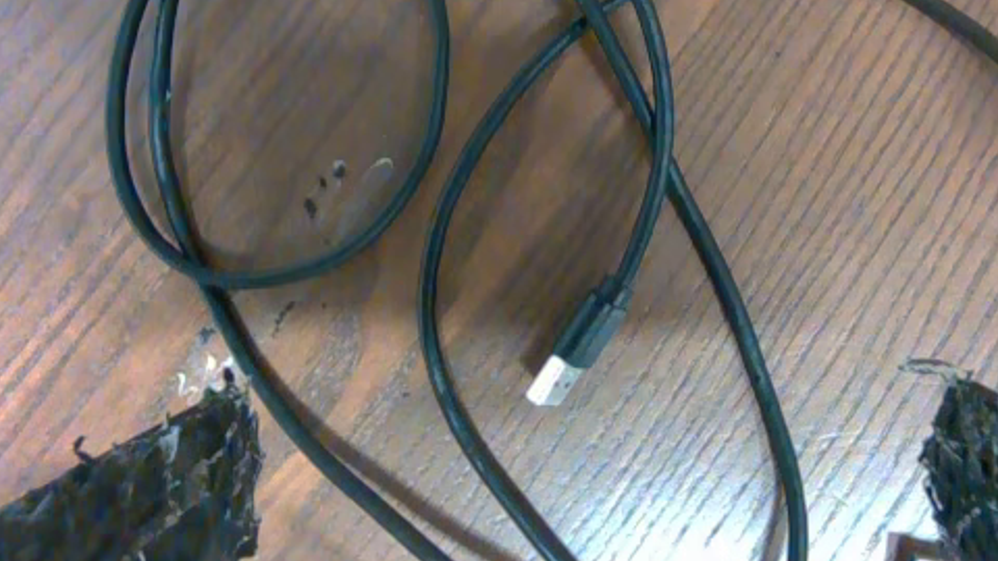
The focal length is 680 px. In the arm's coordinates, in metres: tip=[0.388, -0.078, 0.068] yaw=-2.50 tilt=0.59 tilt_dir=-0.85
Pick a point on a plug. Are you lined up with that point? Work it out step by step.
Plug: at (589, 333)
Going straight down, the gripper lands at: (597, 394)
Offset right in the image: about -0.002 m
Offset up in the image: about 0.015 m
Image right, in the arm's axes = (cos(yaw), sin(yaw)) = (cos(-2.50), sin(-2.50)) = (-0.801, -0.598)
Image up, in the arm's axes = (-sin(yaw), cos(yaw)) = (0.598, -0.801)
Move = offset right * image right + offset up * image up = -0.002 * (-0.801, -0.598) + 0.015 * (0.598, -0.801) = (0.011, -0.011) m
New position = tip + move = (0.388, -0.078) + (0.011, -0.011) = (0.399, -0.089) m
Length of the move = sqrt(0.011^2 + (-0.011)^2) = 0.016 m
Lined up (within 0.02 m)? 0.016 < 0.02, so yes
